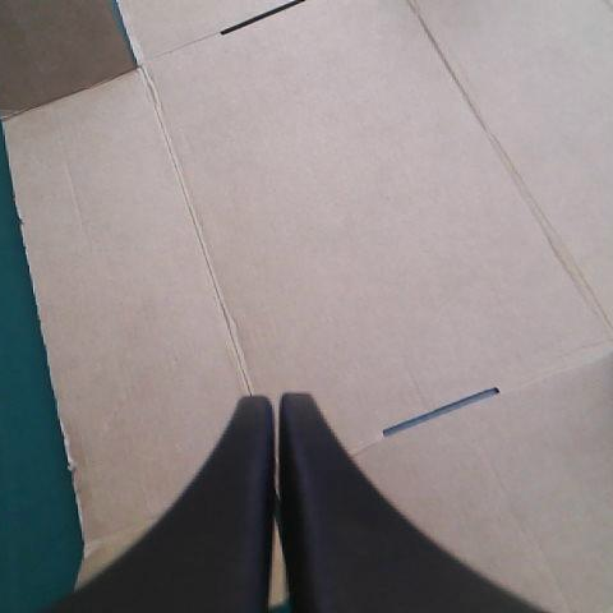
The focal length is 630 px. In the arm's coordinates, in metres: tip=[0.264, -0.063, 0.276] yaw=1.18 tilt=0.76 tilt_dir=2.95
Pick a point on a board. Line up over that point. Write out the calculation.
Board: at (353, 230)
Spot straight below the gripper: (354, 489)
Error right in the picture: about 0.010 m
Error up in the picture: about 0.136 m
Picture right, in the arm's axes = (cos(yaw), sin(yaw)) = (cos(1.18), sin(1.18)) = (0.381, 0.925)
Picture up, in the arm's axes = (-sin(yaw), cos(yaw)) = (-0.925, 0.381)
Move = error right * picture right + error up * picture up = 0.010 * (0.381, 0.925) + 0.136 * (-0.925, 0.381) = (-0.122, 0.061) m
New position = tip + move = (0.264, -0.063) + (-0.122, 0.061) = (0.142, -0.002) m
Length of the move = sqrt((-0.122)^2 + 0.061^2) = 0.136 m
Lined up before the move (within 0.02 m)? 0.136 >= 0.02, so no
